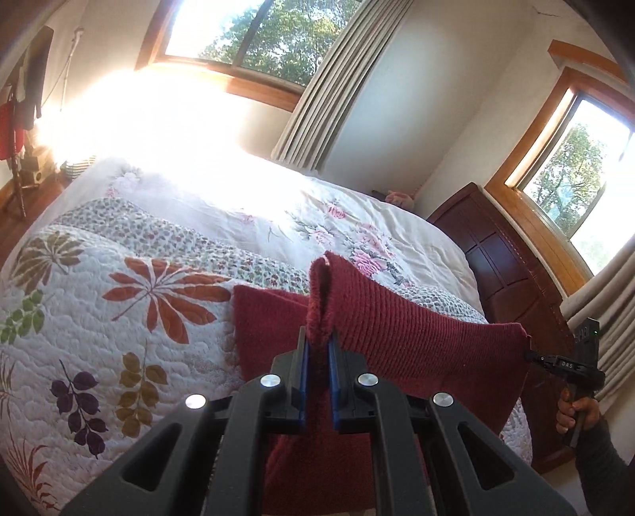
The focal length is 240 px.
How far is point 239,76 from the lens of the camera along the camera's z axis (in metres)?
1.214

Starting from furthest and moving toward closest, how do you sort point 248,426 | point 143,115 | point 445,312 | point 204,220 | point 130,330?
point 143,115 → point 204,220 → point 445,312 → point 130,330 → point 248,426

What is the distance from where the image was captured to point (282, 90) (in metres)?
1.328

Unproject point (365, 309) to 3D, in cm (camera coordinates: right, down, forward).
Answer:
(2.7, 2.3, 13.8)

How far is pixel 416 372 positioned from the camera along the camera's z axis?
15.0cm

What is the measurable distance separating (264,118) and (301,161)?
16.70 inches

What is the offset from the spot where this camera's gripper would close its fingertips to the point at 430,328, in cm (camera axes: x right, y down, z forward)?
(7.8, 0.6, 2.1)

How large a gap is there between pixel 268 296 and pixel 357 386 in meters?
0.274

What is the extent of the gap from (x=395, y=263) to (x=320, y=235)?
331 millimetres

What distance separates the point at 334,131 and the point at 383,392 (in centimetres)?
174.8

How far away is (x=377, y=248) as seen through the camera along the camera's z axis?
3.289 feet

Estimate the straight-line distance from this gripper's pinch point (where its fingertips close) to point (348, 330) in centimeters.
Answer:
1.7

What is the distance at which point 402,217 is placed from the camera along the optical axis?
4.122ft

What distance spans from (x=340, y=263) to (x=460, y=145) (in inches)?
84.86

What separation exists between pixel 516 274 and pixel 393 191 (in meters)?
1.300

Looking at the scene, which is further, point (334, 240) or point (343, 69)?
point (343, 69)

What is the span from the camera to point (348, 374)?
83mm

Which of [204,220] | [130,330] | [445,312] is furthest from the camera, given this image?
[204,220]

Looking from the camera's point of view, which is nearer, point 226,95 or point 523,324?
point 523,324

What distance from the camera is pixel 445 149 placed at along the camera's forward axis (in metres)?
1.729

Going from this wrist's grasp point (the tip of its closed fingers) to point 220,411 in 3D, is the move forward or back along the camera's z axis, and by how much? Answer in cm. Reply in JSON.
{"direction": "back", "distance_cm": 6.5}

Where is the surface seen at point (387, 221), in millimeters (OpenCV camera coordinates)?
(358, -249, 1213)

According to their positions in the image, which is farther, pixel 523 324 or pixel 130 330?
pixel 523 324

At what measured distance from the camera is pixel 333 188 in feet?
4.025

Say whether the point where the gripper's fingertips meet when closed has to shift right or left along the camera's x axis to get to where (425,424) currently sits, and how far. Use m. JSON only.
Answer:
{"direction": "right", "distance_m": 0.035}

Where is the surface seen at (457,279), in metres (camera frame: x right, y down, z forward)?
(0.680, 0.048, 1.060)

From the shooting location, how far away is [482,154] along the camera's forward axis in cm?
139.7
